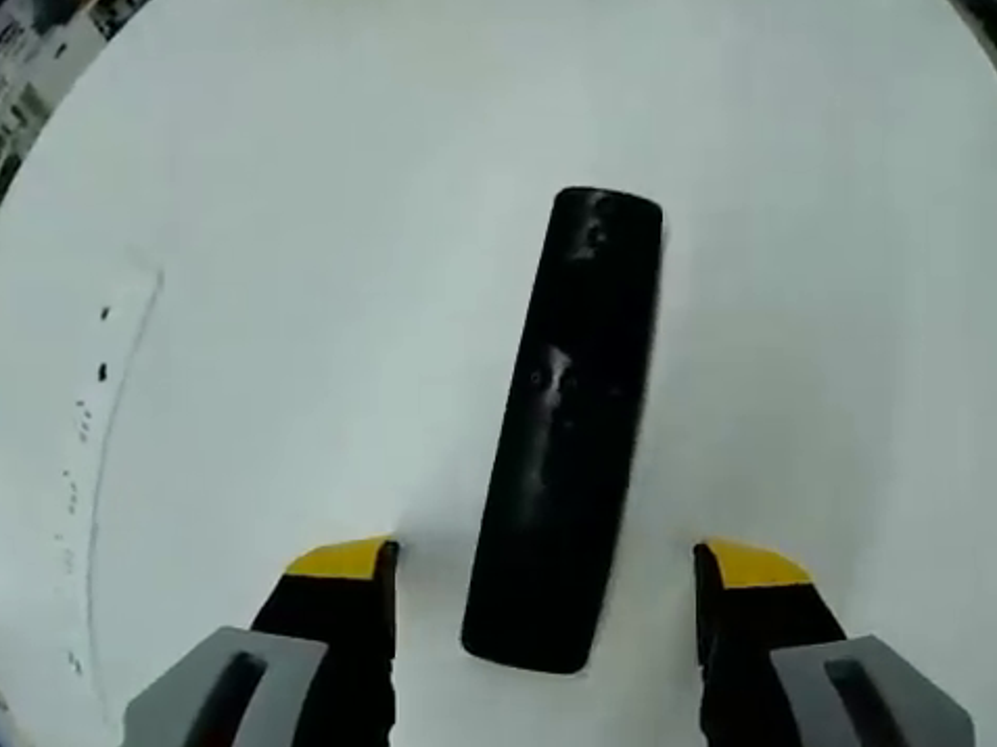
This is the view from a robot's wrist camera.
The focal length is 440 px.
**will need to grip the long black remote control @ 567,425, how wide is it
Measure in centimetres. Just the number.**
3.8

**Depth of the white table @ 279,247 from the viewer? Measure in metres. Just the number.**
0.156

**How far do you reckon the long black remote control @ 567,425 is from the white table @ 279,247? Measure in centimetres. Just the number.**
13.5

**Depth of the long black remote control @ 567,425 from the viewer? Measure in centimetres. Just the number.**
12.3

